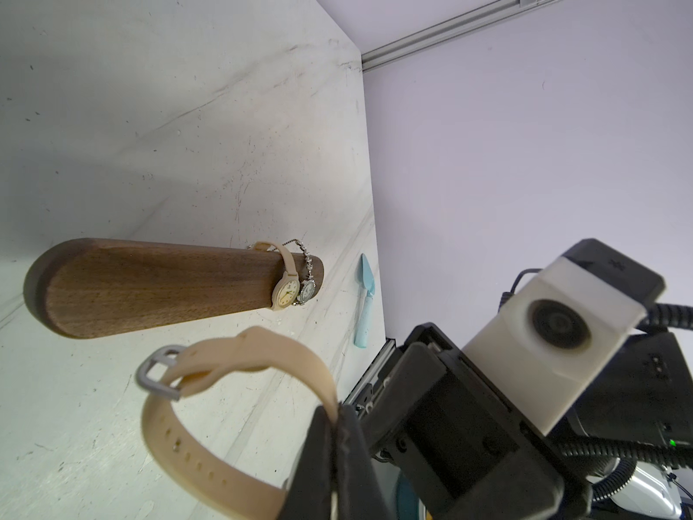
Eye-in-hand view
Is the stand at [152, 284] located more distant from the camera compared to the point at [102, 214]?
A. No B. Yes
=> A. No
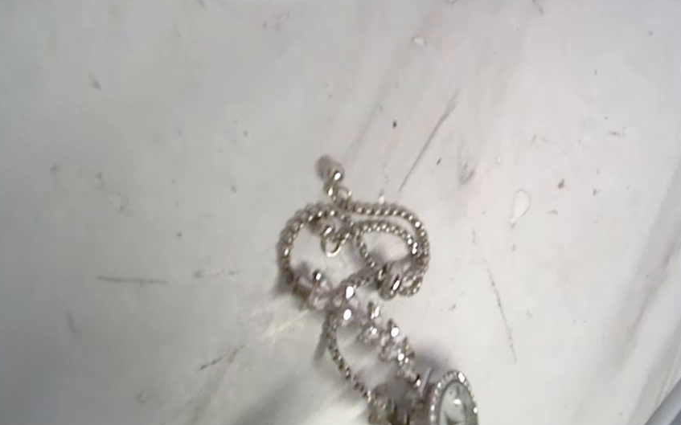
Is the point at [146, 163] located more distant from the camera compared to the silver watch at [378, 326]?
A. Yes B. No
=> B. No
